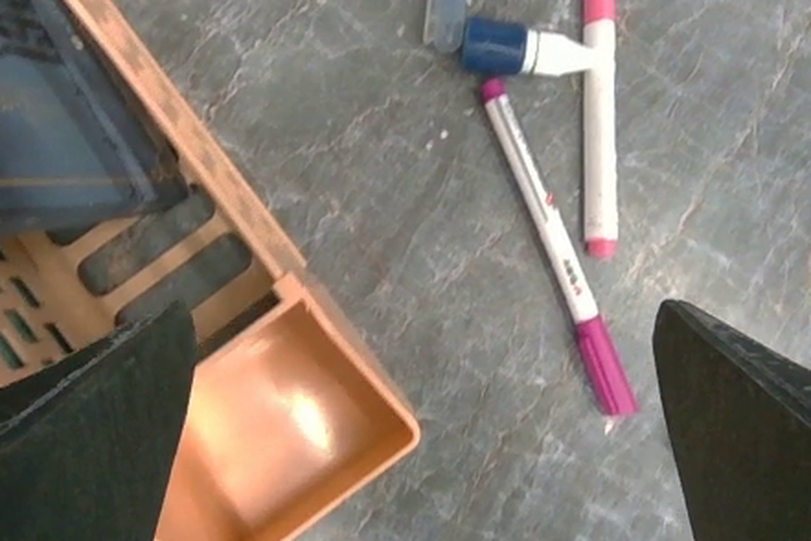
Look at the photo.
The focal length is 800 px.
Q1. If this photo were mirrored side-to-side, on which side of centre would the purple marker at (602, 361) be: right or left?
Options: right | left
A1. left

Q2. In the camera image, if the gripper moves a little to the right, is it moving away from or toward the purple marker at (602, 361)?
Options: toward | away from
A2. toward

